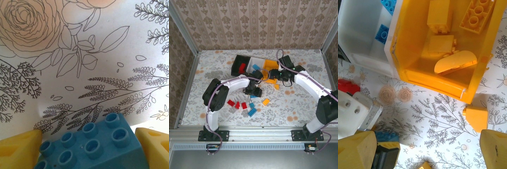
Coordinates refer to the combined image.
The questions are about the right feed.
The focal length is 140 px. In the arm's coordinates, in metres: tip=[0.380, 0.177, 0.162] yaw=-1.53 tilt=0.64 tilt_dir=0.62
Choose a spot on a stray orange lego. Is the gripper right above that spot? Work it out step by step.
Stray orange lego: pixel (476, 117)
Going straight down, the gripper lands at: (460, 111)
Gap right in the picture ~ 0.027 m
Gap up in the picture ~ -0.004 m
Picture right, in the arm's axes = (cos(yaw), sin(yaw)) = (cos(-1.53), sin(-1.53)) = (0.041, -0.999)
Picture up, in the arm's axes = (-sin(yaw), cos(yaw)) = (0.999, 0.041)
Move = gap right * picture right + gap up * picture up = 0.027 * (0.041, -0.999) + (-0.004) * (0.999, 0.041) = (-0.003, -0.027) m
Target = tip + move = (0.380, 0.177) + (-0.003, -0.027) = (0.377, 0.150) m
Length of the move = sqrt((-0.003)**2 + (-0.027)**2) = 0.027 m
Lined up (within 0.02 m)? 0.027 >= 0.02, so no
